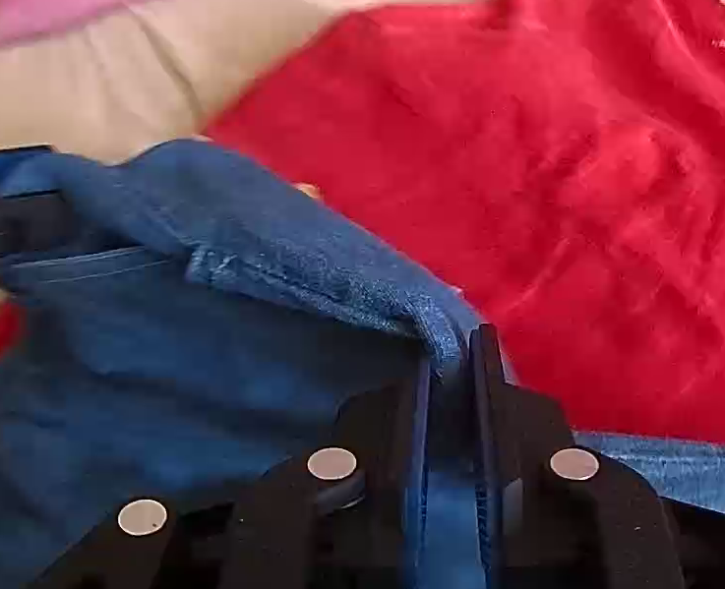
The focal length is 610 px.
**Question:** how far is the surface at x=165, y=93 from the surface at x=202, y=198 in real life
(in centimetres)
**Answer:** Estimated: 25.3 cm.

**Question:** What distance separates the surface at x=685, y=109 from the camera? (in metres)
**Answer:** Its depth is about 0.217 m.

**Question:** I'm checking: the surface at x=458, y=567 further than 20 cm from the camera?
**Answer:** no

